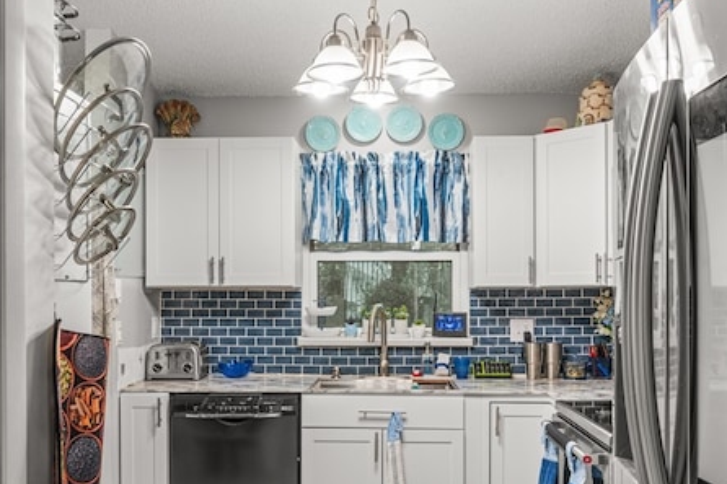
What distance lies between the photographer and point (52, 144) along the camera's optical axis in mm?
1596

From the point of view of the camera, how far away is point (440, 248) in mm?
4483

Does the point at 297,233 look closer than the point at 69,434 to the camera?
No

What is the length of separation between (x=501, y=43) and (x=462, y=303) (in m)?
1.61

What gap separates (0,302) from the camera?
1383 mm

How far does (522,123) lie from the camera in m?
4.47

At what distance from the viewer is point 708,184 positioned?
92cm

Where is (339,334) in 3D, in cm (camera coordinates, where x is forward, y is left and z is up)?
(446, 15, -57)

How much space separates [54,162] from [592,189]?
2.99 m

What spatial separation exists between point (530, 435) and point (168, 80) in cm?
278

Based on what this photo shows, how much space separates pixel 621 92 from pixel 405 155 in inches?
122

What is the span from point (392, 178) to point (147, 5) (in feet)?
6.04

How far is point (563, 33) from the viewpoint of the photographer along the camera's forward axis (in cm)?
342

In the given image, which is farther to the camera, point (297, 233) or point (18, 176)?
point (297, 233)

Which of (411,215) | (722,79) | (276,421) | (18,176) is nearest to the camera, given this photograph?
(722,79)

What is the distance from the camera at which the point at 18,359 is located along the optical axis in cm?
141

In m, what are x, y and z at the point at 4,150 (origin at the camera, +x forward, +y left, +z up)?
(1.41, 0.70, 0.18)

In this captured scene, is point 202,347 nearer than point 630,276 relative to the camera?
No

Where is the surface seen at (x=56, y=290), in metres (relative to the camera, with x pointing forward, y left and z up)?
(1.69, 0.72, -0.12)

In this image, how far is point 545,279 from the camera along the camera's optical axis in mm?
4023

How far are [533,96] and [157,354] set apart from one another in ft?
8.92

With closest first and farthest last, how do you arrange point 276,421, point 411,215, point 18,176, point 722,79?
point 722,79
point 18,176
point 276,421
point 411,215

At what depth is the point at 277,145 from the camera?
13.7ft
